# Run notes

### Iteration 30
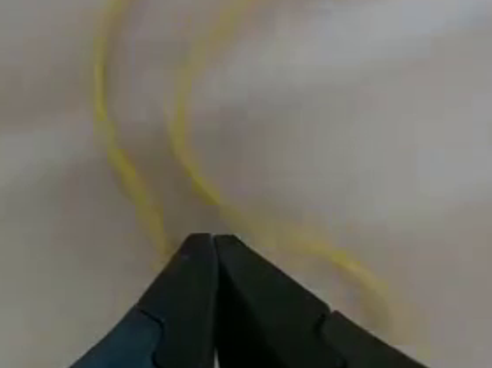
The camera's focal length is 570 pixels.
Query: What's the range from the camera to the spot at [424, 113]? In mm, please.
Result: 119
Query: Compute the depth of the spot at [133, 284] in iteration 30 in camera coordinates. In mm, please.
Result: 107

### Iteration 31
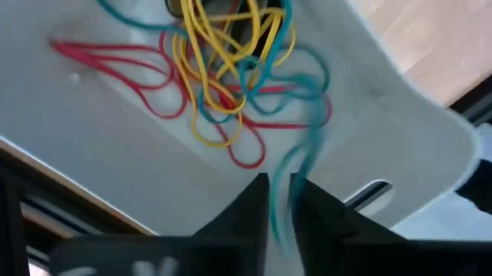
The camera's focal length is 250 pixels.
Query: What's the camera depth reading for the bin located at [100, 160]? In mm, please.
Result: 122
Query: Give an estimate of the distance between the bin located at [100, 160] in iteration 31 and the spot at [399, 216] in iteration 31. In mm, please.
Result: 151

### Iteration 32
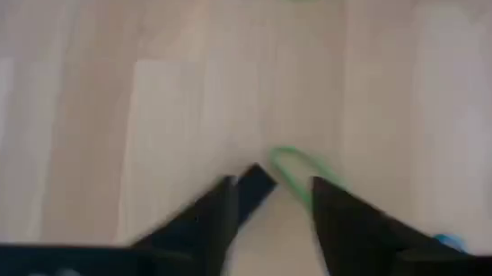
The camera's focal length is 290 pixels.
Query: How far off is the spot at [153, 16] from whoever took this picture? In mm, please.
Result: 195
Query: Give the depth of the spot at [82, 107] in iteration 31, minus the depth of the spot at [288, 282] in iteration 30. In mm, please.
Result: 51

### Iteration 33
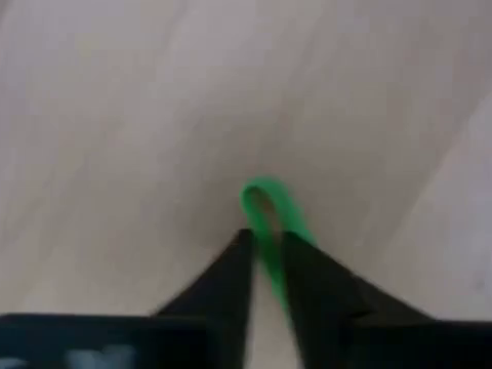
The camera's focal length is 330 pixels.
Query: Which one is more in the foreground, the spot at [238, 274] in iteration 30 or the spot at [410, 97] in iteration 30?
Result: spot at [238, 274] in iteration 30
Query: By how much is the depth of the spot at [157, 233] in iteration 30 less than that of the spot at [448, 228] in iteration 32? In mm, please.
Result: 76
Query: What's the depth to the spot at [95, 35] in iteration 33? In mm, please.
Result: 91
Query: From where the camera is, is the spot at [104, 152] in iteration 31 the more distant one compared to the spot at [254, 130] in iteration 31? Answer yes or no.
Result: no
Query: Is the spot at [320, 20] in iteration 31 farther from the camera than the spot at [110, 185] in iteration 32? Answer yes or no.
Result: no
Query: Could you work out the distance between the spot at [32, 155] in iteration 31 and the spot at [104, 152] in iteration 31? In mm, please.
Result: 30
